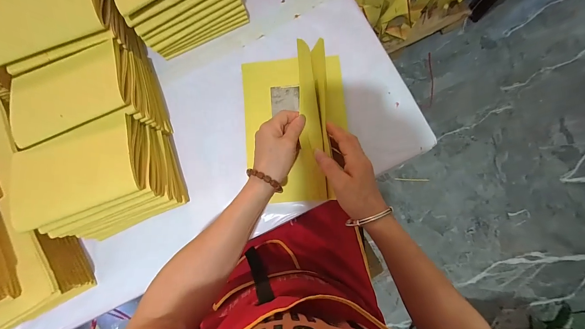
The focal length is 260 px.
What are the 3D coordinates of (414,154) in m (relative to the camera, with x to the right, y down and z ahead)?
(0.196, -0.015, 0.428)

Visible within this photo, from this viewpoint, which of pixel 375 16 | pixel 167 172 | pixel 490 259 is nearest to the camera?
pixel 167 172

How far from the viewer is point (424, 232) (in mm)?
1213

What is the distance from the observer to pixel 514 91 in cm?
130.7

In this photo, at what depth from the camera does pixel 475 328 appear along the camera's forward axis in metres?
0.276

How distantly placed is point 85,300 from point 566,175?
1.835m

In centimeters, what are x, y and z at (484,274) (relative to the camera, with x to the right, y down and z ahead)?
(90.3, 51.9, 125.4)

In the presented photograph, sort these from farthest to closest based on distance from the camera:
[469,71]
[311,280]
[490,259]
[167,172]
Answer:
[469,71] → [490,259] → [311,280] → [167,172]

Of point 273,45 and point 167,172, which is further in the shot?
point 273,45

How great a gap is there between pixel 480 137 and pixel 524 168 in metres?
0.239

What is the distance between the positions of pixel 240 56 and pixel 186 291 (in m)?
0.372

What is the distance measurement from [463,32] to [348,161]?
1451 millimetres

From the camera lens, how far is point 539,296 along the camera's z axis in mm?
1203

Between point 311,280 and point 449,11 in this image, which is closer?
point 311,280

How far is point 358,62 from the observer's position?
0.439 metres

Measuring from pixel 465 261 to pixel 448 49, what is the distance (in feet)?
3.523

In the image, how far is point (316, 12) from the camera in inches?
17.87

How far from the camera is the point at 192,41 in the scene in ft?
1.458

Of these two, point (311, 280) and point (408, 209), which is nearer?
point (311, 280)

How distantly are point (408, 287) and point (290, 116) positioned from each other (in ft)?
0.839

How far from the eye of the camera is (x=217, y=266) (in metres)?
0.297

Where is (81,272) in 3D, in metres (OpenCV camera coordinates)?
(-0.330, 0.168, 0.406)

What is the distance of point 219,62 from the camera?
0.456 m
